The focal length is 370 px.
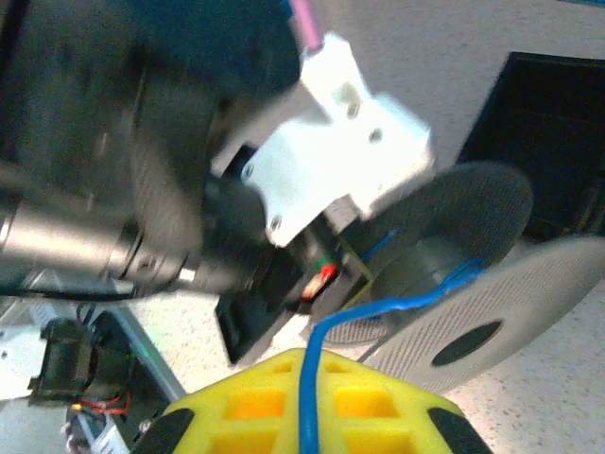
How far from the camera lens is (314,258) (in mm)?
156

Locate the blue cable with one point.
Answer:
[397,304]

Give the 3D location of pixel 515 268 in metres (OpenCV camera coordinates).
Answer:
(0.103, 0.018, 0.179)

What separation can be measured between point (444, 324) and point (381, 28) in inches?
21.47

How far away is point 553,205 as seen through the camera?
38.3cm

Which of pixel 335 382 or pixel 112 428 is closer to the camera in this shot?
pixel 335 382

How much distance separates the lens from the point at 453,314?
189 mm

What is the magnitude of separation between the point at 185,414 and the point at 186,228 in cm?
7.3

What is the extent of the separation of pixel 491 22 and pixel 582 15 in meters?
0.105

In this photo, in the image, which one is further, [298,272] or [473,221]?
[473,221]

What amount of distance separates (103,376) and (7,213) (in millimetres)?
412

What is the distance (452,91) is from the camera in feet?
1.615

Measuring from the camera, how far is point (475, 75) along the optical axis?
0.489 metres

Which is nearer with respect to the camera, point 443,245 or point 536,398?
point 443,245

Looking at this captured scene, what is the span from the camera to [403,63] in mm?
543

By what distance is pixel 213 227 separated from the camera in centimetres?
14.8

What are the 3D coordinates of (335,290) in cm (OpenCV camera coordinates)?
(1.4, 2.6, 16.3)

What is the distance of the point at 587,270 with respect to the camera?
0.703 ft
